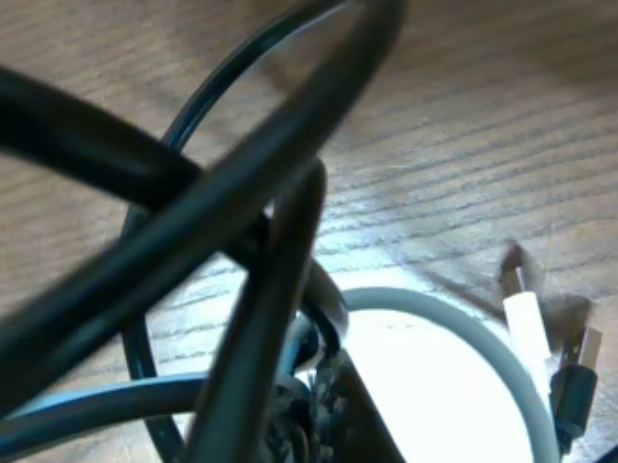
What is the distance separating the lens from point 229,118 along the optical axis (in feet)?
0.552

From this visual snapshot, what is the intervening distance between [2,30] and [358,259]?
0.403ft

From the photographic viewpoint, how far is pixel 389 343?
0.593 feet

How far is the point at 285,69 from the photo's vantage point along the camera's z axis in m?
0.163

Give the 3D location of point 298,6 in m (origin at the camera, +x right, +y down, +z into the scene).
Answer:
(-0.003, -0.060, 0.156)

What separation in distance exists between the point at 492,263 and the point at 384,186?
37mm

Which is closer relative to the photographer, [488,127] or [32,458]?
[488,127]

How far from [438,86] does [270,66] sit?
45 millimetres

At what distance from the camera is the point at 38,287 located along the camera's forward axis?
0.188 metres

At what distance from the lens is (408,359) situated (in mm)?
181

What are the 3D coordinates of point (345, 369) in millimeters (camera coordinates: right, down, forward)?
(5, 20, 92)

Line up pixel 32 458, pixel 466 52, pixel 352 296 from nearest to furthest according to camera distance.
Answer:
pixel 466 52 < pixel 352 296 < pixel 32 458

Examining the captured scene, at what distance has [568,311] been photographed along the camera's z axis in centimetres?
17.3

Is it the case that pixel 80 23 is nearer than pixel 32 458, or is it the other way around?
pixel 80 23

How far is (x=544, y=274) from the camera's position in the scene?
171 millimetres

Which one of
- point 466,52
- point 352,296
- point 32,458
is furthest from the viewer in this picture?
point 32,458

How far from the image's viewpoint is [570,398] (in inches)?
6.57

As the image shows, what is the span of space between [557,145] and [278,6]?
3.27 inches

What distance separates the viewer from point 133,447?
20.0 centimetres

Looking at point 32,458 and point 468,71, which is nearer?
point 468,71

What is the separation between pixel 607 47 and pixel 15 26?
162 millimetres

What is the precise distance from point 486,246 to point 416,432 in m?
0.062

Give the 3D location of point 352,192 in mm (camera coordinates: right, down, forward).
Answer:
(12, -11, 170)
